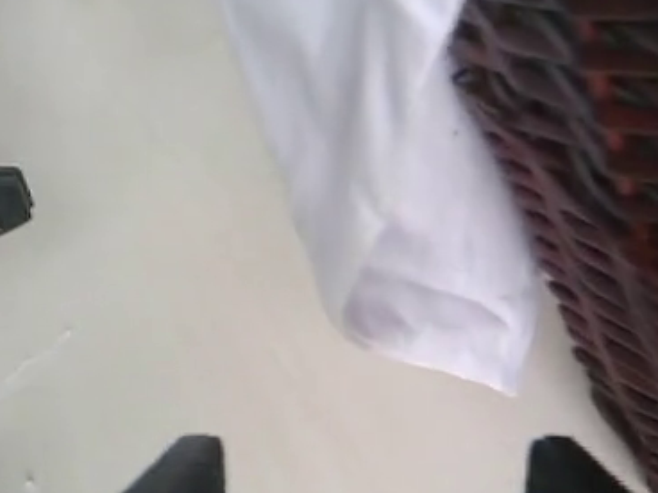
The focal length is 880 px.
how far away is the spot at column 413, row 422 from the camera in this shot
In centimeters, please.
The camera is 45.1 cm from the spot at column 413, row 422.
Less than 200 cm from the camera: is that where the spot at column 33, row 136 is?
Yes.
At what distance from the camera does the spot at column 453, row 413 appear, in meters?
The depth is 0.446 m.
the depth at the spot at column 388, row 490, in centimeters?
It's roughly 43.0 cm from the lens.
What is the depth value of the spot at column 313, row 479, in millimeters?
It's roughly 452 mm from the lens.
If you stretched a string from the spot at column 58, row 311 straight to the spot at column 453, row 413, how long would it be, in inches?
My estimate is 12.7 in.
